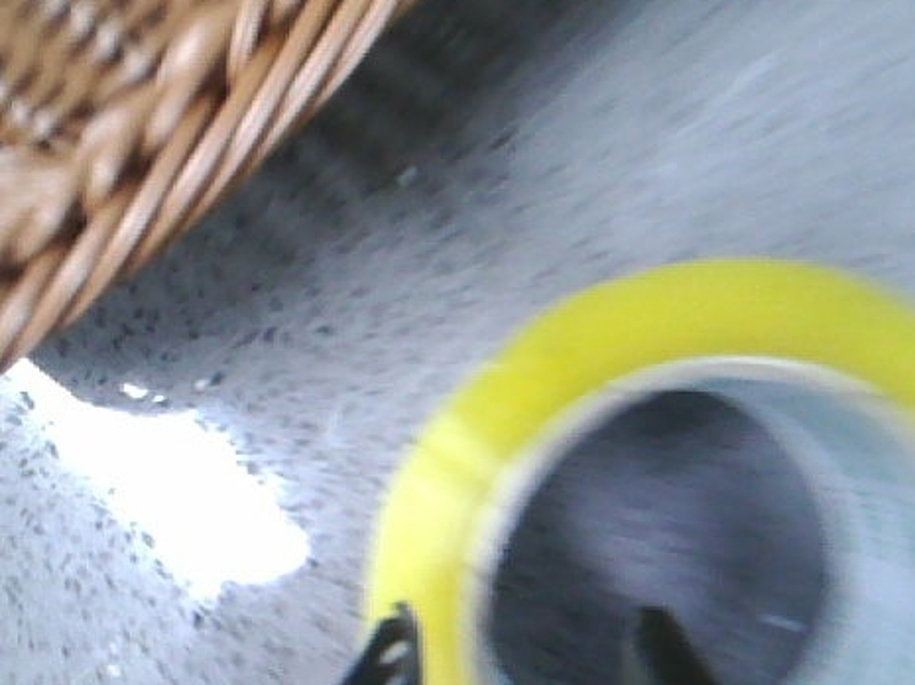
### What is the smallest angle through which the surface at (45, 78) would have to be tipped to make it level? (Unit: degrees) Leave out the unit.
2

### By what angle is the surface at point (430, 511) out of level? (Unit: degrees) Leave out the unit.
23

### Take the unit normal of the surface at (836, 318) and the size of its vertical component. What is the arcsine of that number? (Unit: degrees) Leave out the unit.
81

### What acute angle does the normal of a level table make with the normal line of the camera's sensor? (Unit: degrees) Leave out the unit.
4

